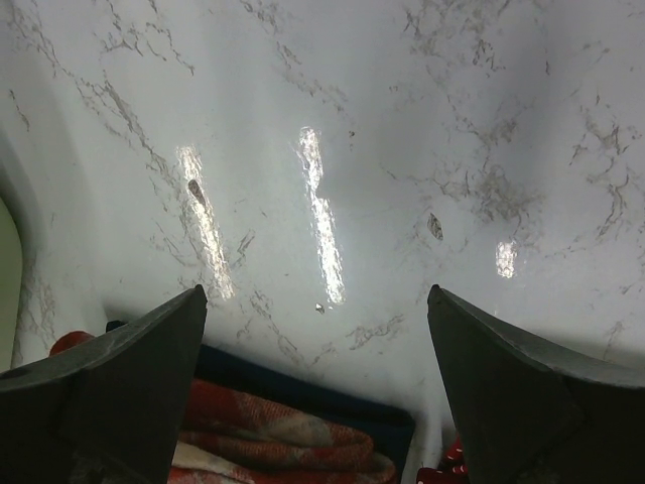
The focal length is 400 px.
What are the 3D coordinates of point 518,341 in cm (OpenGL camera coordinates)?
(4.7, -2.3, -9.2)

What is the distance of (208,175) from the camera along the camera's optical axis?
21.1cm

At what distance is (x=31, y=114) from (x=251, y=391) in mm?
215

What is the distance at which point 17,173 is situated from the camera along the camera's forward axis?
25.9cm

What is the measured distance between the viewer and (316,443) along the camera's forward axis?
218 millimetres

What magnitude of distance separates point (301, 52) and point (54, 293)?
26.6cm

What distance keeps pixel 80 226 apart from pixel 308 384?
18.3 centimetres

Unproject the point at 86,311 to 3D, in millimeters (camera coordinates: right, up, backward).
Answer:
(-178, -52, -297)

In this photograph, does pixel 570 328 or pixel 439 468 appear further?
pixel 439 468

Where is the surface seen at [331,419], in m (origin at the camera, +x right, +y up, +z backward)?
(0.006, -0.103, -0.228)

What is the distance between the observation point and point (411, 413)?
23.3cm

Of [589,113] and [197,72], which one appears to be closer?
[589,113]

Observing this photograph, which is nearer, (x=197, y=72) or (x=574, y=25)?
(x=574, y=25)

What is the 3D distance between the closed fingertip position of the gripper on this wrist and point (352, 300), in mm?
68

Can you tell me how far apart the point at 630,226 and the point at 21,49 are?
31.3 centimetres

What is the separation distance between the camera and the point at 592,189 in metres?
0.155

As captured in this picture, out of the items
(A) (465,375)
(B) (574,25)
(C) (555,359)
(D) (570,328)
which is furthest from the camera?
(D) (570,328)

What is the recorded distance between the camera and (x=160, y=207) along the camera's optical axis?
231 mm

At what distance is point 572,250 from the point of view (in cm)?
16.7

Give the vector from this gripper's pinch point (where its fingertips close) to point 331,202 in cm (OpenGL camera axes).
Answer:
(0.7, 4.1, -4.5)

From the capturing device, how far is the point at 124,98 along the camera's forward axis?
20.8 cm

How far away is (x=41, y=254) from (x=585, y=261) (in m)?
0.339

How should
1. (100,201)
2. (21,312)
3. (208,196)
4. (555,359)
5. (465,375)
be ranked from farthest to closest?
(21,312) > (100,201) > (208,196) > (465,375) > (555,359)

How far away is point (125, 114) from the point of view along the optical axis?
21.2 centimetres

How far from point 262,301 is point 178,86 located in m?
0.125

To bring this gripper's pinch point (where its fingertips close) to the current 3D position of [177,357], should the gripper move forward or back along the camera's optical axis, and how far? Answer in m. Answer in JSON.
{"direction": "back", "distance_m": 0.028}

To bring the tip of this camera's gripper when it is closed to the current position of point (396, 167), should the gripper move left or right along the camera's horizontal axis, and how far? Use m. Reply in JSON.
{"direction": "right", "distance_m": 0.036}
